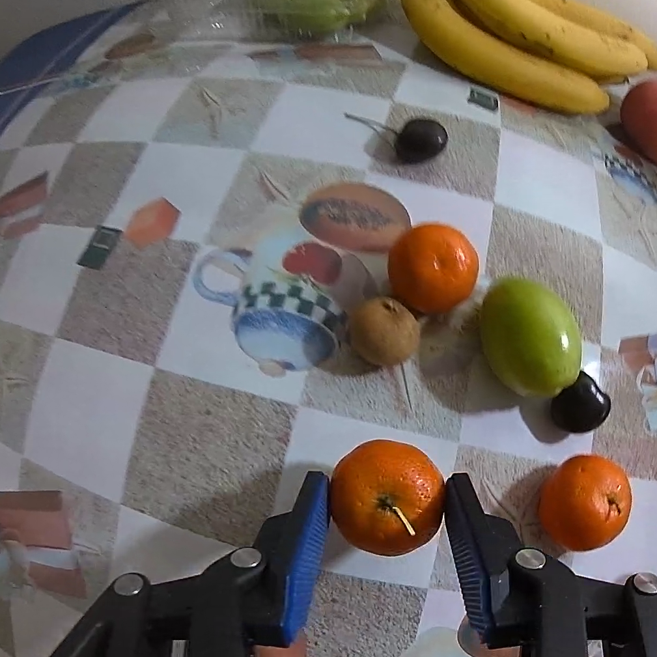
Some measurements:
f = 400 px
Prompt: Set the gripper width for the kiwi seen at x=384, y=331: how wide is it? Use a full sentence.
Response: To grasp the kiwi seen at x=384, y=331, the gripper must open about 2.5 cm.

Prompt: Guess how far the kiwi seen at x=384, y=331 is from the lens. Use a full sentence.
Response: Measured from the camera, the kiwi seen at x=384, y=331 is 14.2 cm away.

